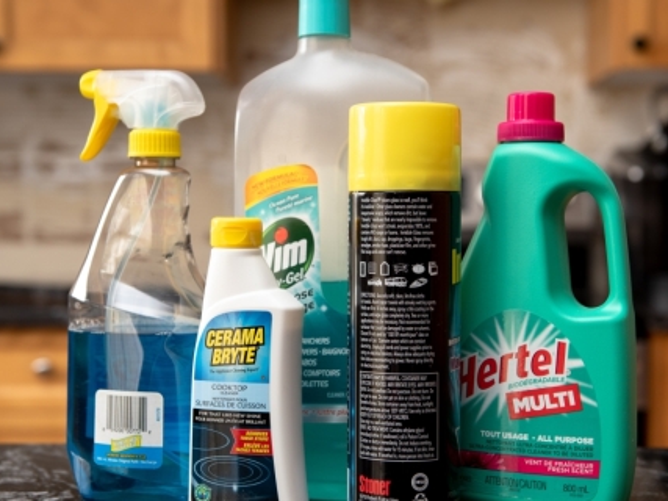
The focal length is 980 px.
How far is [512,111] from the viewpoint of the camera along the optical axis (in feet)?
1.96

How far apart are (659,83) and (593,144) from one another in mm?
217

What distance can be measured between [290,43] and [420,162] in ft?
6.58

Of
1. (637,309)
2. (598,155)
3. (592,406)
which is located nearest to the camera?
(592,406)

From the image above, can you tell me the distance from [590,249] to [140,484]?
1796 mm

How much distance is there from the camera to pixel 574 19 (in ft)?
8.12

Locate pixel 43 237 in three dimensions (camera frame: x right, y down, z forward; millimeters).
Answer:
(-737, -34, 2511)

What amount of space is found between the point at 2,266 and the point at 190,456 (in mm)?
2083

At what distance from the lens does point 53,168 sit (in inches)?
98.8

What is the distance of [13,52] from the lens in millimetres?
2176

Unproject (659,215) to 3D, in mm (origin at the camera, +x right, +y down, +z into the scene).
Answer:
(712, -77, 2135)

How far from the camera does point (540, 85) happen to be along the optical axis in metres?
2.47

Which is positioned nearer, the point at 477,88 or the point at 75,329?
the point at 75,329

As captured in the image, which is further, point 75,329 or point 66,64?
point 66,64

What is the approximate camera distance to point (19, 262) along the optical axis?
8.25ft

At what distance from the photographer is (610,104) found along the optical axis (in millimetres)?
2478

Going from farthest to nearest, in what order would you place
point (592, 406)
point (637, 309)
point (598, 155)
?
point (598, 155) → point (637, 309) → point (592, 406)

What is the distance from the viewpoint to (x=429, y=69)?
2499mm

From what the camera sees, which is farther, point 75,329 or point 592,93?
point 592,93

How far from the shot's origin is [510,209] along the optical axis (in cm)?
59

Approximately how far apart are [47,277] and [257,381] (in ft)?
6.77

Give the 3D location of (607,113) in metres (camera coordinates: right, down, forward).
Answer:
(0.69, -0.35, 2.48)

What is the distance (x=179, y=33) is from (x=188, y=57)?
6 cm
